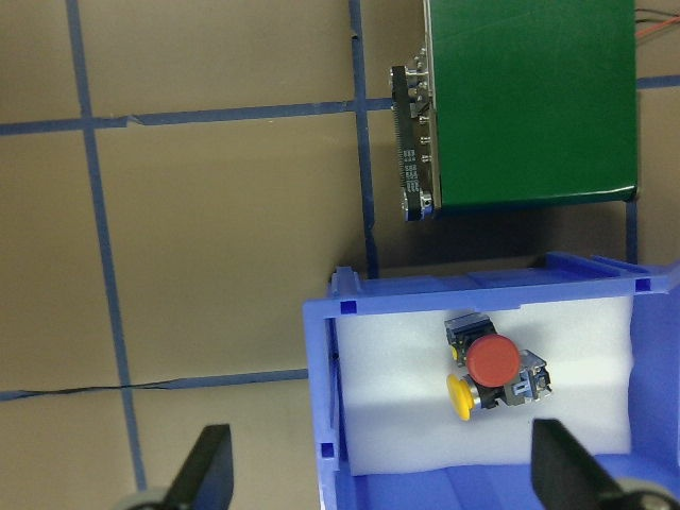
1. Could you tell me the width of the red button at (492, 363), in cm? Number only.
3.7
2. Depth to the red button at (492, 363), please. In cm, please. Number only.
35.8
